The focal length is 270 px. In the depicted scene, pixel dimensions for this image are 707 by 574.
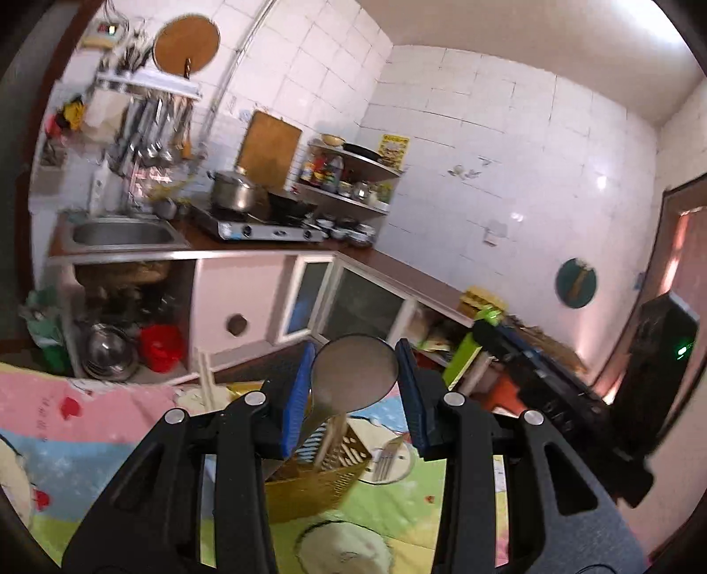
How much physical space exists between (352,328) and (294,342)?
39.4 centimetres

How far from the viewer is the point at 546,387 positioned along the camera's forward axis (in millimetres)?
101

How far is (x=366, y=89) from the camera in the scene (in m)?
1.974

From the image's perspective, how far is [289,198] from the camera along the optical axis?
139.6 cm

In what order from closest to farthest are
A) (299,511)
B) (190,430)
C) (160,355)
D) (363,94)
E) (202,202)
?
(190,430), (299,511), (160,355), (202,202), (363,94)

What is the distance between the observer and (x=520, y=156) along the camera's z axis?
152.9 centimetres

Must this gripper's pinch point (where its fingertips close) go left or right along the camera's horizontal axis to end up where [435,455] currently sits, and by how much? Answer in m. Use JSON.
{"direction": "right", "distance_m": 0.025}

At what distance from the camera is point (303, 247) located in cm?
146.0

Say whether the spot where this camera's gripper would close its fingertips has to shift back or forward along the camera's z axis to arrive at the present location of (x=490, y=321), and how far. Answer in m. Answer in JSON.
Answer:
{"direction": "forward", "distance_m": 0.043}

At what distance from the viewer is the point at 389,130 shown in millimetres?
2036

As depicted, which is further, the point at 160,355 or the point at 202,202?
the point at 202,202

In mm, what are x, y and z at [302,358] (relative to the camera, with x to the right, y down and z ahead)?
(-20, 31, 106)

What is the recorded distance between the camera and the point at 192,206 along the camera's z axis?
1.164 metres

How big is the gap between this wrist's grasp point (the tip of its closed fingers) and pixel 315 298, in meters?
1.621

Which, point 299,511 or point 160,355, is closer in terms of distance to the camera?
point 299,511

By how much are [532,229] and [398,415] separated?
5.539 ft

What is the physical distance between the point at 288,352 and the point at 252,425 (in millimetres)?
1722

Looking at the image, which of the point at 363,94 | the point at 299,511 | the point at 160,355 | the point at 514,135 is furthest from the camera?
the point at 363,94

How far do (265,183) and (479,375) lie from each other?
1.732 metres

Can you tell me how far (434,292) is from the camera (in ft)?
5.072

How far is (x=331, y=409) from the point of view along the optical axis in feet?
0.358

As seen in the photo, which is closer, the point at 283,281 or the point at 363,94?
the point at 283,281

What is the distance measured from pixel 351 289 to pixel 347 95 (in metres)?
1.576

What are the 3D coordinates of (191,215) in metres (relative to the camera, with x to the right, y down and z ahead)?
(-0.814, -0.332, 1.172)

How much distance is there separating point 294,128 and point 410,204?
3.370 feet

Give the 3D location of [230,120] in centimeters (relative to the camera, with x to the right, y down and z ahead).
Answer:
(-69.6, -91.3, 124.0)

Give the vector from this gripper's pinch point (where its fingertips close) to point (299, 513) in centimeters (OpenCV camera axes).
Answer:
(-6.1, 23.0, 9.3)
